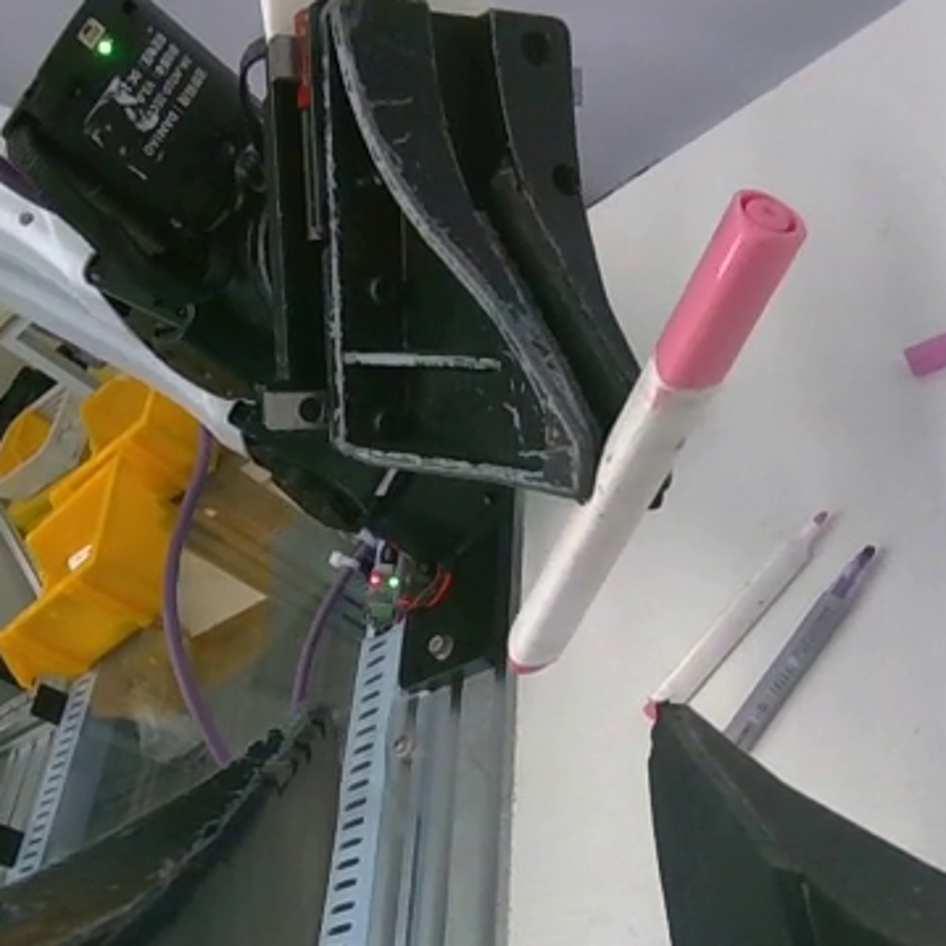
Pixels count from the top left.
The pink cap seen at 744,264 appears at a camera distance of 0.153 m.
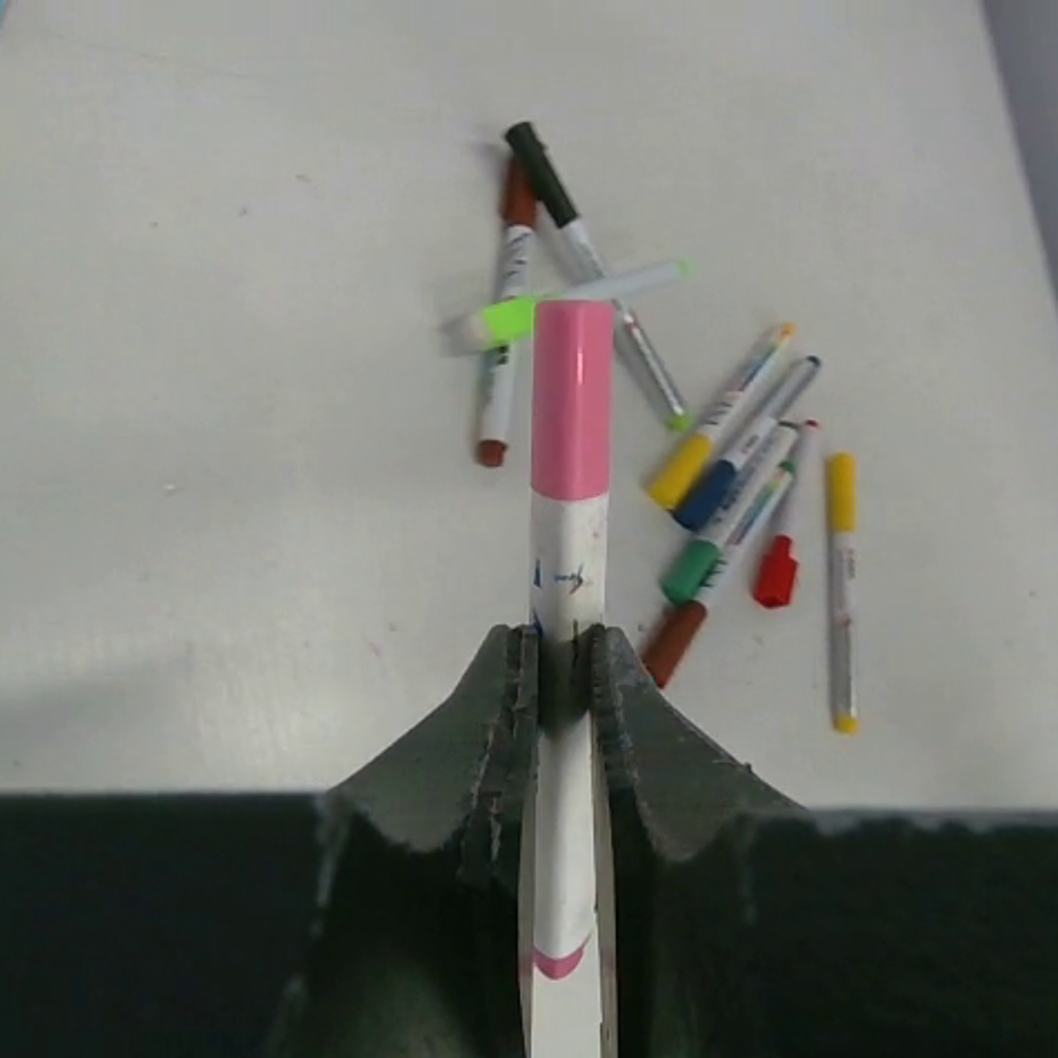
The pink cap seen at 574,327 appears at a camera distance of 0.130 m.
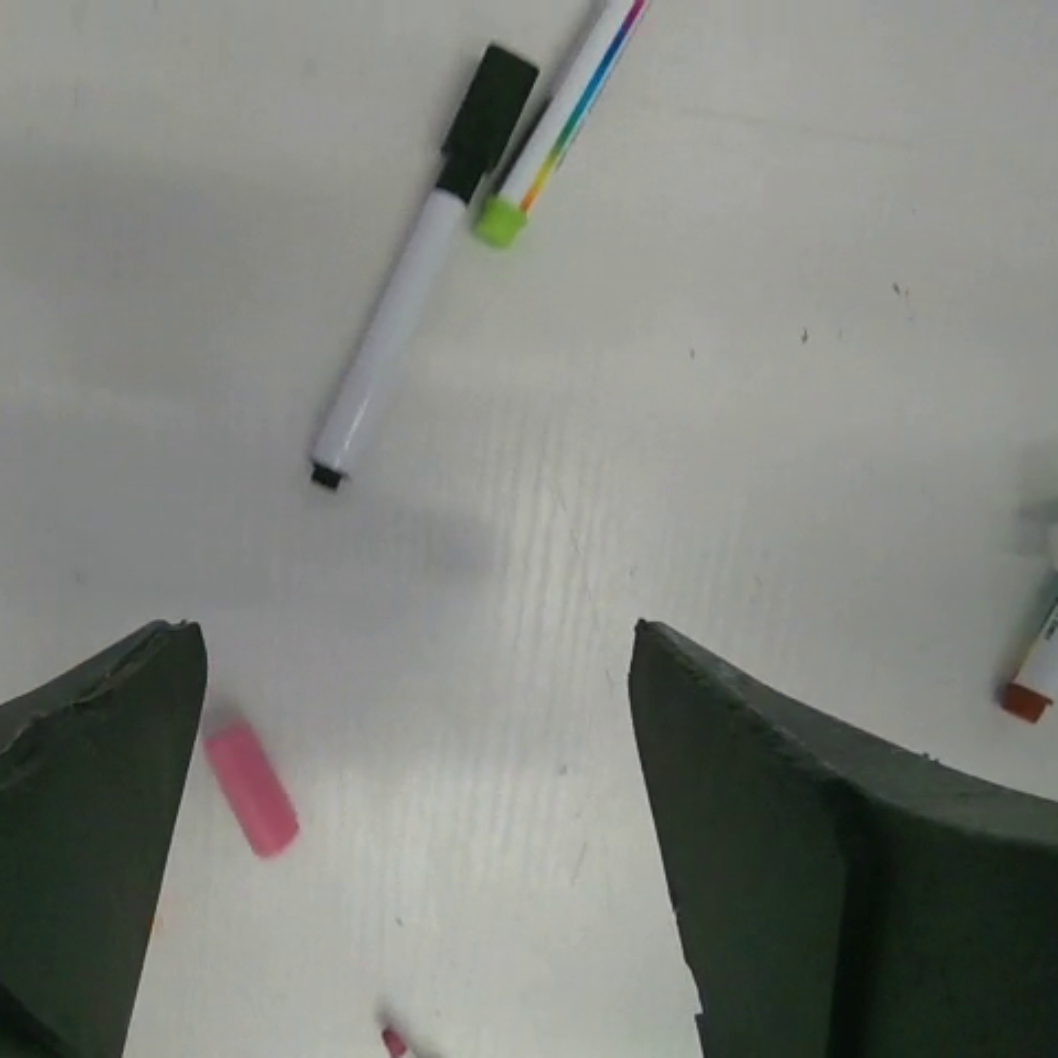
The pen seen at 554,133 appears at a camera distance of 0.191 m.
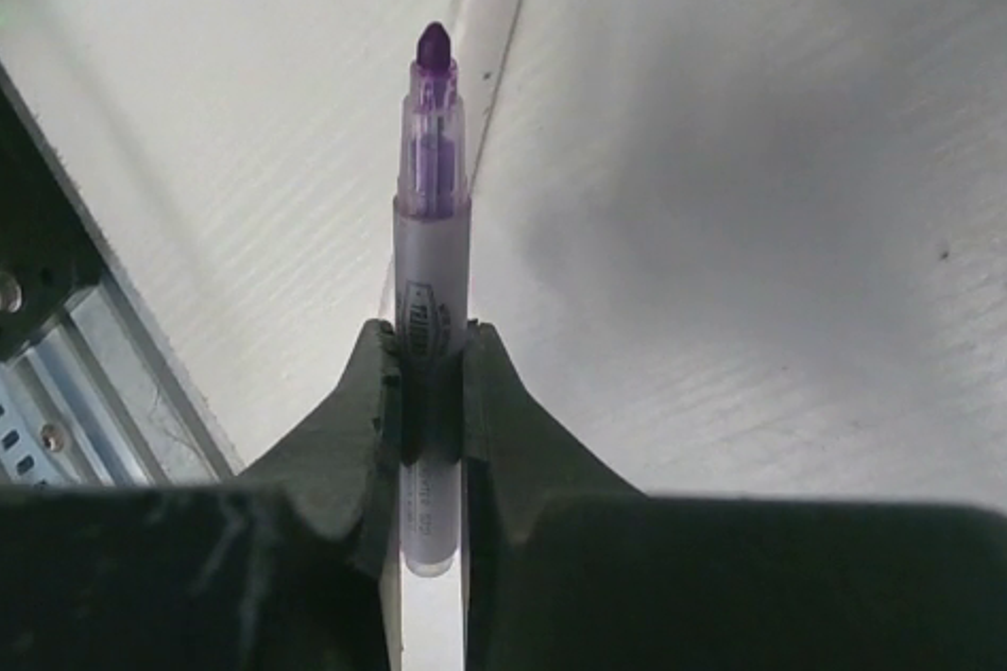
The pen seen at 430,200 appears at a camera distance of 0.125 m.
